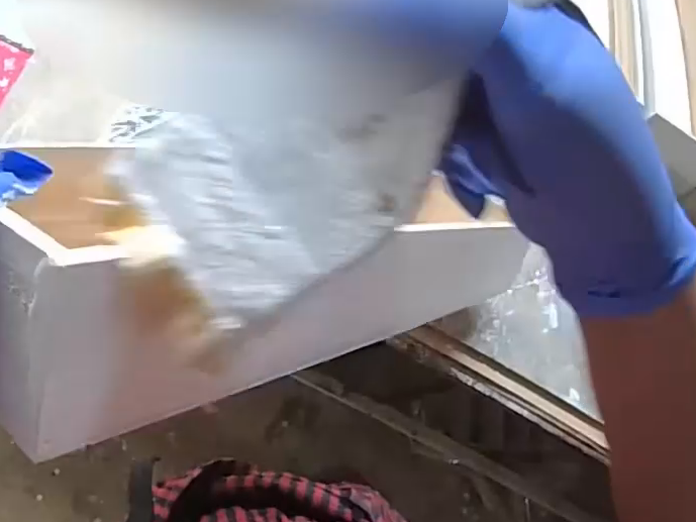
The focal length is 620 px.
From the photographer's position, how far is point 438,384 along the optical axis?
118.8 centimetres

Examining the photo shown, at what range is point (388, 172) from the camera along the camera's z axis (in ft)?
0.61

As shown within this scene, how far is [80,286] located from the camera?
0.17m

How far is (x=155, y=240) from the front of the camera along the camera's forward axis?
0.19m

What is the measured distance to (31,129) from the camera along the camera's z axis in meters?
0.68
